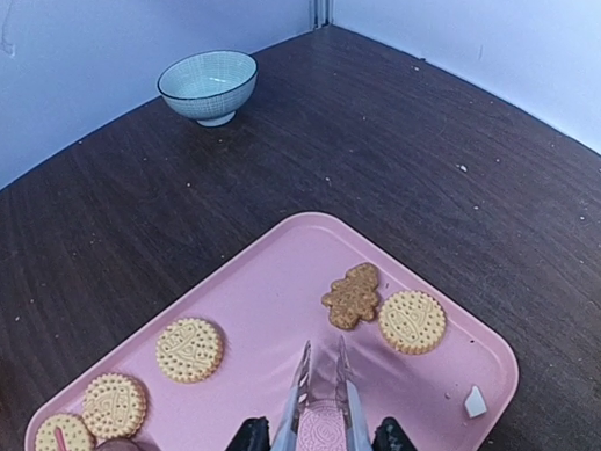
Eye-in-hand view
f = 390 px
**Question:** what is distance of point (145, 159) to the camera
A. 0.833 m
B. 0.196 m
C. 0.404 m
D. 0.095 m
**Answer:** C

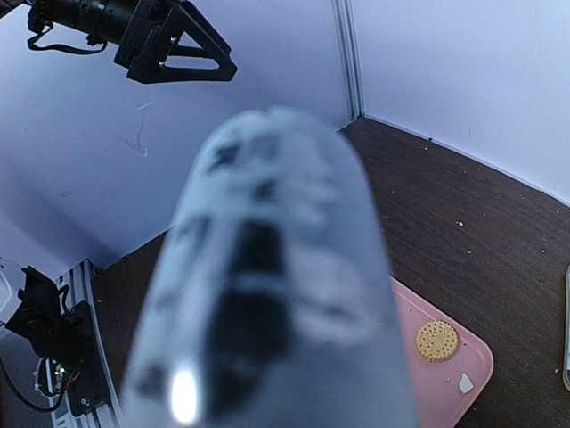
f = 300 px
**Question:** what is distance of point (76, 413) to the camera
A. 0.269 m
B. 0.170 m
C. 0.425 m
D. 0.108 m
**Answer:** A

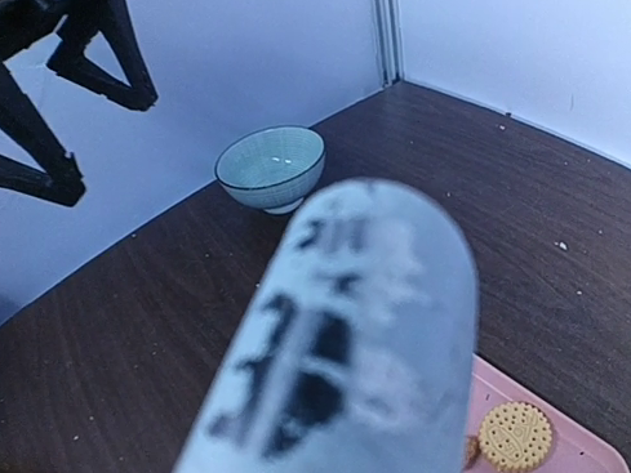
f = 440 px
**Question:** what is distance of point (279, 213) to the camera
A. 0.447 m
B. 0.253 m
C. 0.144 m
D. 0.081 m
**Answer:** A

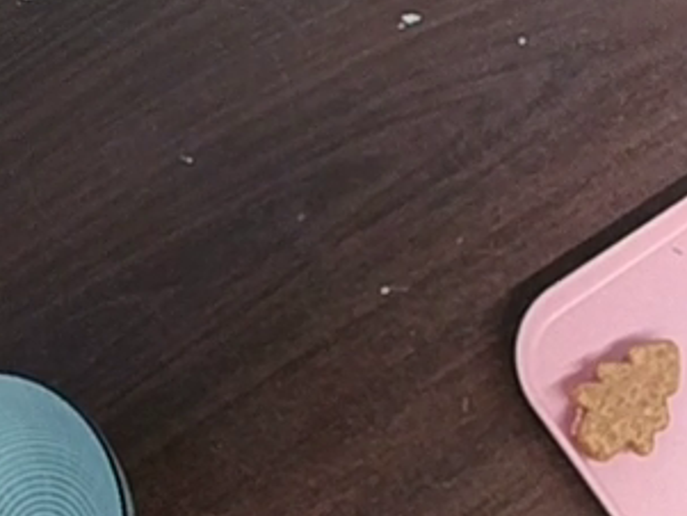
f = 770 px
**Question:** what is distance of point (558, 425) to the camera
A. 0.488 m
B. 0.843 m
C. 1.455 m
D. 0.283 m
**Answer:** D

